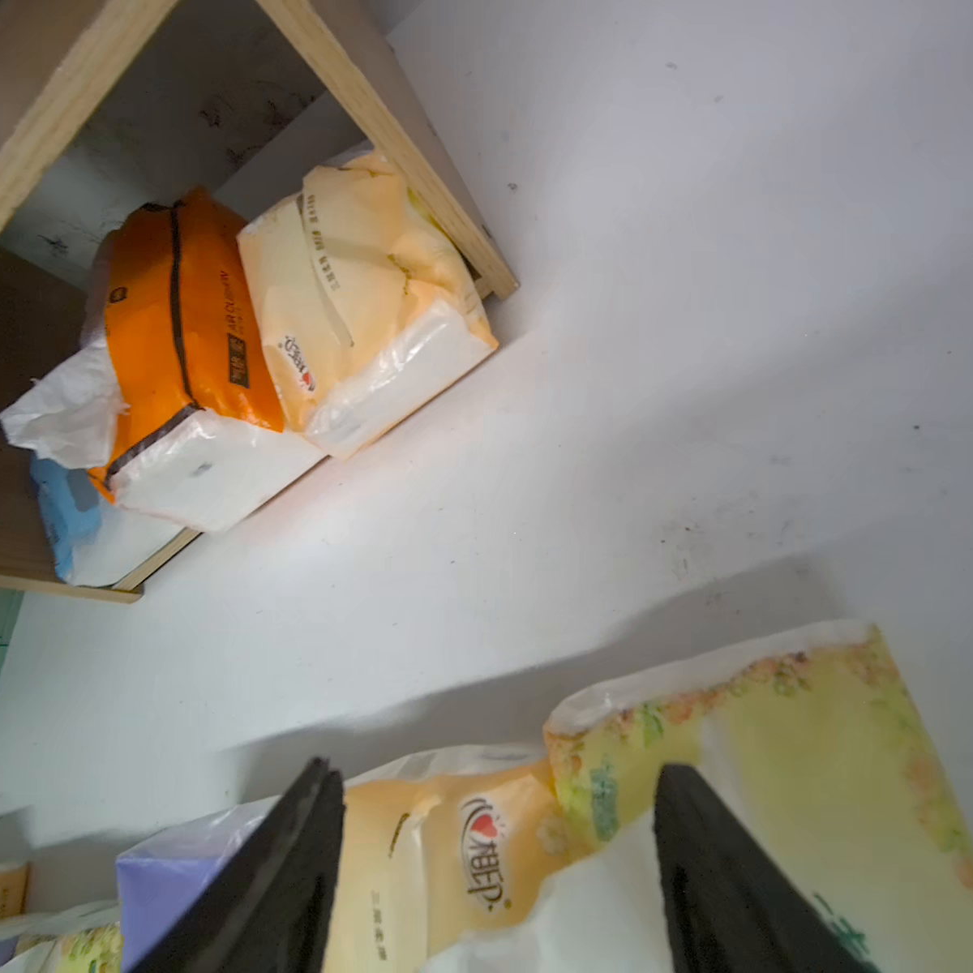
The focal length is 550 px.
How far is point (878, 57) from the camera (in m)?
0.215
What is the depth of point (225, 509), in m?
0.285
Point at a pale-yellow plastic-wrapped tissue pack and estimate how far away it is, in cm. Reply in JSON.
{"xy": [372, 322], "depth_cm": 22.3}
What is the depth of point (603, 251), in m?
0.254
